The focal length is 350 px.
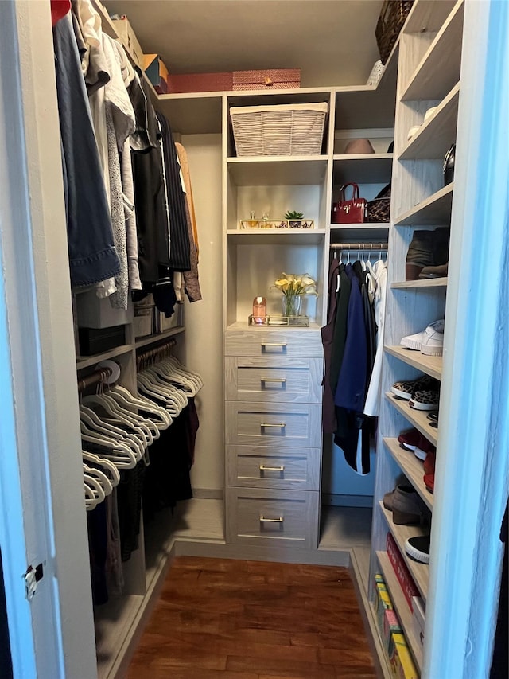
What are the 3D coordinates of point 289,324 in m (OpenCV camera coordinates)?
(0.19, -0.08, 1.85)

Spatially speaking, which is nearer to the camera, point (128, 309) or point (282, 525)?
point (128, 309)

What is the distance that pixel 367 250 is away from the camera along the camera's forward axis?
1.69 meters

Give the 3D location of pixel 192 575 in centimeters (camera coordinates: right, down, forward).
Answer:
(-31, 116, 169)

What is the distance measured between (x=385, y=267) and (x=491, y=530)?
113 centimetres

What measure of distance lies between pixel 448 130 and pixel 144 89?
0.99 m

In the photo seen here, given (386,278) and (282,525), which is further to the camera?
(282,525)

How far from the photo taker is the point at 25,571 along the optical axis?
528mm

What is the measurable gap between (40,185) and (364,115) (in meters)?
1.67

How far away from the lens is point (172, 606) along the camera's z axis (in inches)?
59.7

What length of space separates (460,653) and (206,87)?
80.0 inches

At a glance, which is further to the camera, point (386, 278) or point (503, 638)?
point (386, 278)

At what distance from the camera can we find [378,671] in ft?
3.99

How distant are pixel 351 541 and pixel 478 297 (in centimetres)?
172

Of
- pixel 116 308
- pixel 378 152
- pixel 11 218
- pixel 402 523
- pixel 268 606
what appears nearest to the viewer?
pixel 11 218

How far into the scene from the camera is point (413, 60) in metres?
1.22

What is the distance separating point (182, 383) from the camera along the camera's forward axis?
1674mm

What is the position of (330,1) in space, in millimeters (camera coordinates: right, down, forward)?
(280, -1245, 1272)

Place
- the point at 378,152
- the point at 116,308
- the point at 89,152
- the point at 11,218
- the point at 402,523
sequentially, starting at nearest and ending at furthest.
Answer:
the point at 11,218 → the point at 89,152 → the point at 116,308 → the point at 402,523 → the point at 378,152

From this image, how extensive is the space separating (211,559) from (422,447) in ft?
4.17

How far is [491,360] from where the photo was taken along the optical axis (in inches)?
19.6

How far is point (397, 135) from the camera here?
128cm

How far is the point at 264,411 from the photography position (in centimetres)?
168
